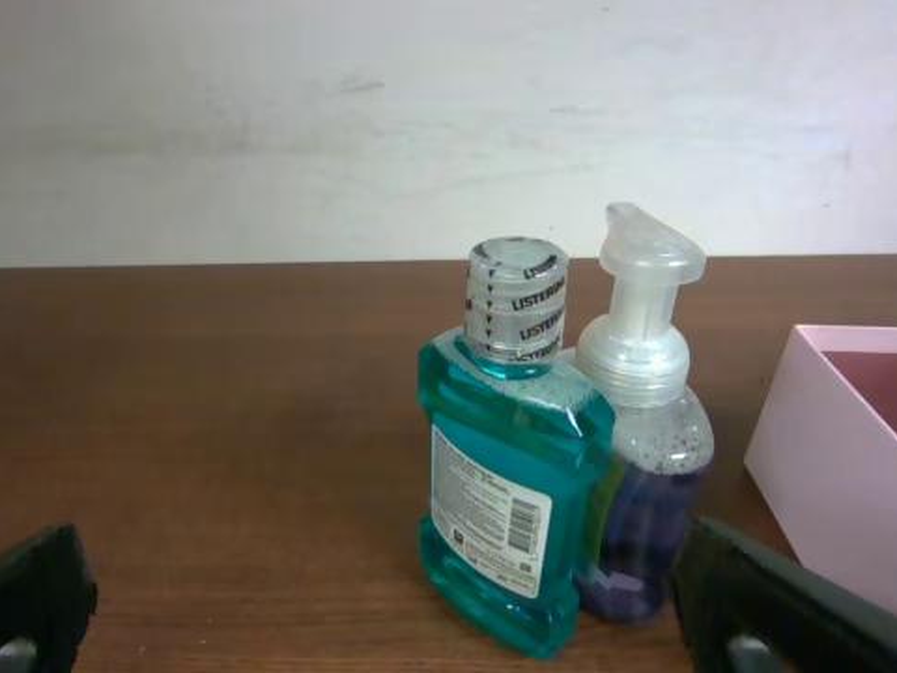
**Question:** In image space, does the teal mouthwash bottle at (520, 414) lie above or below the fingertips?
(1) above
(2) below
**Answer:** (1) above

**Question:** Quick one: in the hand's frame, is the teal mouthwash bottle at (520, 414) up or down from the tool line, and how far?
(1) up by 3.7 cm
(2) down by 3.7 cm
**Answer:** (2) down by 3.7 cm

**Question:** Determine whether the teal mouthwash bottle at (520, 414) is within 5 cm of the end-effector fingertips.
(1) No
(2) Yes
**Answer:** (1) No

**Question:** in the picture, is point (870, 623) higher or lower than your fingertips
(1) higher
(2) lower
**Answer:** (2) lower

